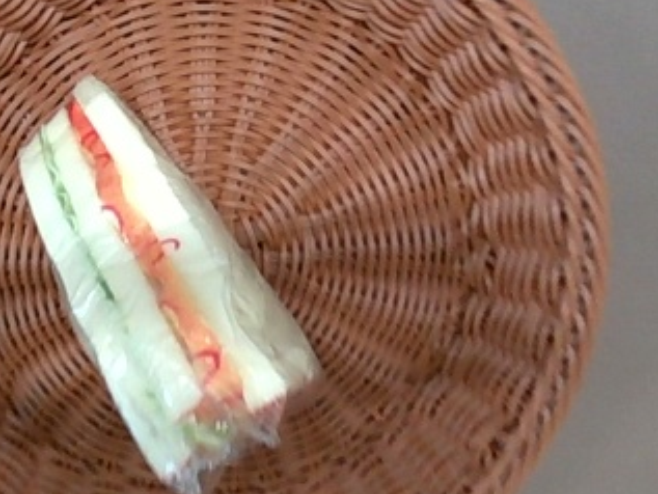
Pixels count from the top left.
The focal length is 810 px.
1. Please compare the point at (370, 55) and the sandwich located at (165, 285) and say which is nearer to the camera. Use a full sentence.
Looking at the point at (370, 55) and the sandwich located at (165, 285), the camera sits closer to the sandwich located at (165, 285).
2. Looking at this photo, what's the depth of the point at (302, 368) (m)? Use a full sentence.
Relative to the camera, the point at (302, 368) sits at a depth of 0.249m.
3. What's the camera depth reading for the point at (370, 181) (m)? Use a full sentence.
Looking through the camera, the point at (370, 181) is about 0.335m away.
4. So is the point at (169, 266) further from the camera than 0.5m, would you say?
No.
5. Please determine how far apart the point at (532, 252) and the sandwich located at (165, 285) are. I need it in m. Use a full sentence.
A string stretched from the point at (532, 252) to the sandwich located at (165, 285) would measure 0.148m.
